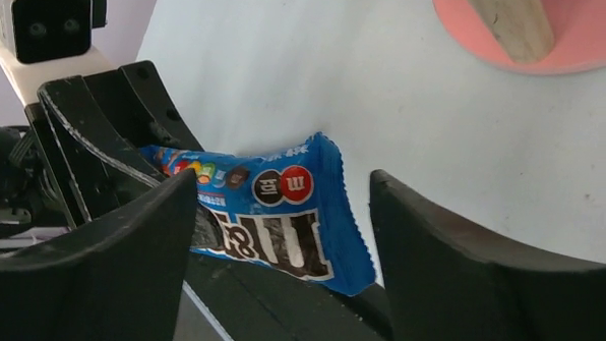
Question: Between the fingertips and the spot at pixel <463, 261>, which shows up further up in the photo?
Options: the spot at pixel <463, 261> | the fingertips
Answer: the fingertips

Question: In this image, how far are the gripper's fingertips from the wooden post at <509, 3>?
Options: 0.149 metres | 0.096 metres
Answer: 0.149 metres

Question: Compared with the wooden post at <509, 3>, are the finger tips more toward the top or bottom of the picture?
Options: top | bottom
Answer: bottom

